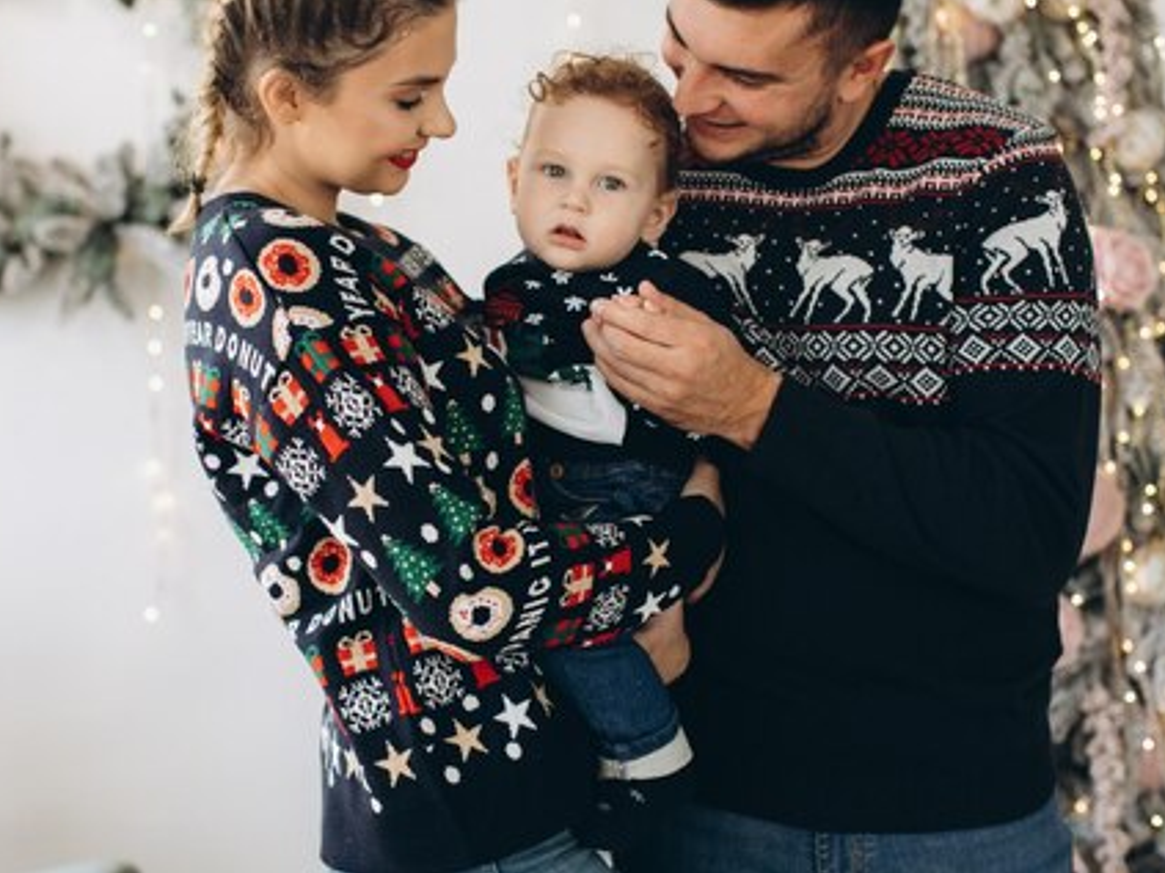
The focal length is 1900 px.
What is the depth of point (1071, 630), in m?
2.781
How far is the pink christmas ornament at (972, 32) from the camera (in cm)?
278.1
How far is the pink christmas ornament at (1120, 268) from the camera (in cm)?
271.9
